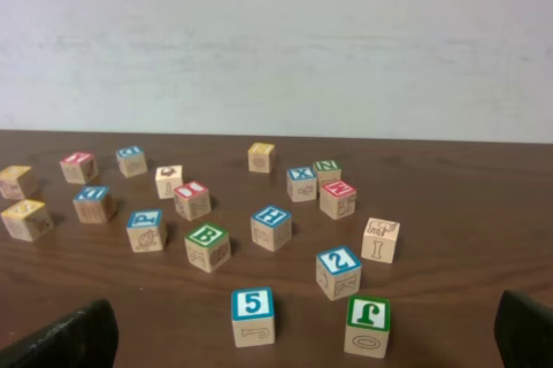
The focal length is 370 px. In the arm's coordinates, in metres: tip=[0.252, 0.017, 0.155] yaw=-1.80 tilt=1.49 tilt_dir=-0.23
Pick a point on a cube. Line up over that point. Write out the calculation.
Cube: pixel (252, 301)
Where the gripper would land: below the image
Gap right in the image ≈ -0.037 m
Gap up in the image ≈ 0.137 m
Image right, in the arm's axes = (cos(yaw), sin(yaw)) = (cos(-1.80), sin(-1.80)) = (-0.227, -0.974)
Image up, in the arm's axes = (-sin(yaw), cos(yaw)) = (0.974, -0.227)
Move = gap right × image right + gap up × image up = -0.037 × (-0.227, -0.974) + 0.137 × (0.974, -0.227) = (0.142, 0.005) m
Target = tip + move = (0.252, 0.017) + (0.142, 0.005) = (0.394, 0.022) m
Distance to move = √(0.142² + 0.005²) = 0.142 m
Lined up before moving (within 0.02 m)? 0.142 ≥ 0.02, so no
